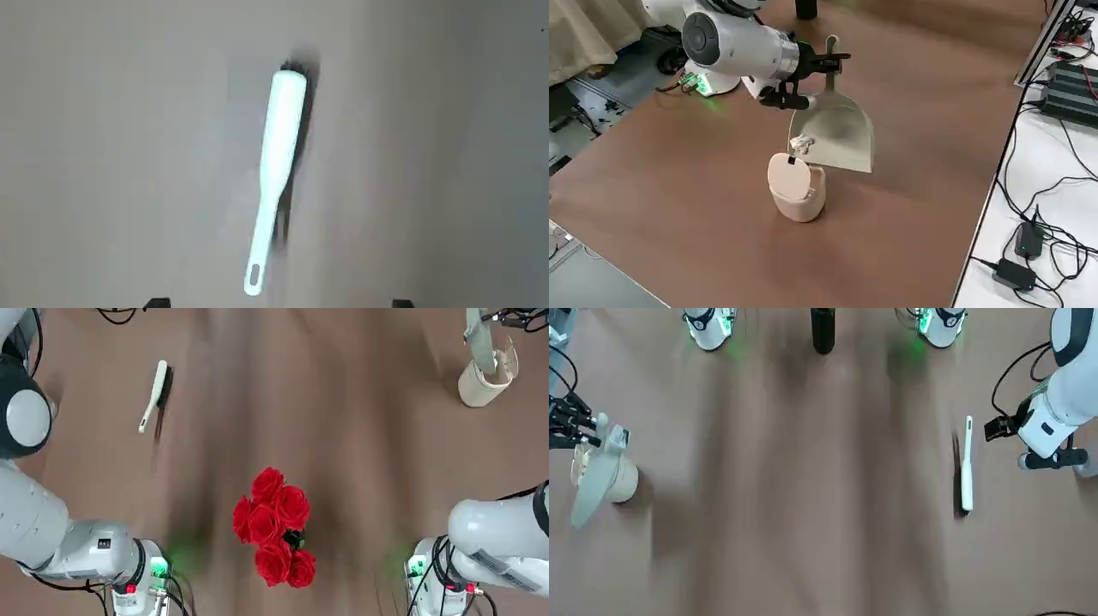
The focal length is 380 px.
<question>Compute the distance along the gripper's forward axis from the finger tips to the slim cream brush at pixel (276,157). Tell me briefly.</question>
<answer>30.0 cm ahead.</answer>
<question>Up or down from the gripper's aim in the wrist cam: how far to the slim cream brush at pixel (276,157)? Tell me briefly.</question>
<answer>Just 4.5 cm up.</answer>
